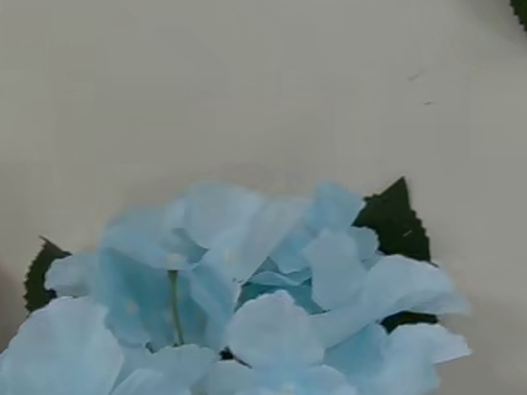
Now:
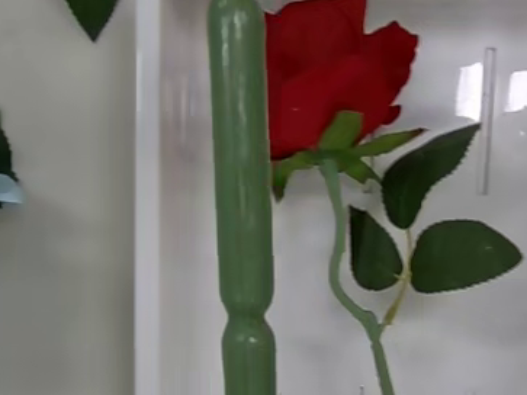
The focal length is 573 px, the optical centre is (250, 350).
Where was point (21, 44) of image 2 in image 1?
[432, 86]
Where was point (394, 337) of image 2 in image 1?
out of view
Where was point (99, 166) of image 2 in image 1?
out of view
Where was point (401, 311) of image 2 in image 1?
out of view
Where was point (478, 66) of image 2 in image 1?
out of view
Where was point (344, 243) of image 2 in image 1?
out of view
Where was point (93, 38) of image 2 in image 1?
out of view
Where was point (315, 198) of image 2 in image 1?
out of view
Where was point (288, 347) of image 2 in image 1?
out of view
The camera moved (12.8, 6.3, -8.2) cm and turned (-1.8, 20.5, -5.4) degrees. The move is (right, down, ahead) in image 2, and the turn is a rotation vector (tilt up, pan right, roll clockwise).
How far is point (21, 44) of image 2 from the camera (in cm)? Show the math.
In image 1: (432, 86)
Lens distortion: small
Without the rotation = (432, 86) rotated by (1.8, -20.5, 5.4) degrees = (246, 87)
Shift in x = 246 - 21 = 225 px
Pixels from centre = 246 - 250 = -4 px
Depth = (focal length · move right - pixels from centre · move ahead) / shift = (573 · 12.8 - (-4) · (-8.2)) / 225 = (7334.4 - 32.8) / 225 = 7301.6 / 225 = 32.5 cm
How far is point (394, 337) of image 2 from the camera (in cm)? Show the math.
In image 1: out of view, so can't triangulate
Depth by eye ≈ 30.7 cm
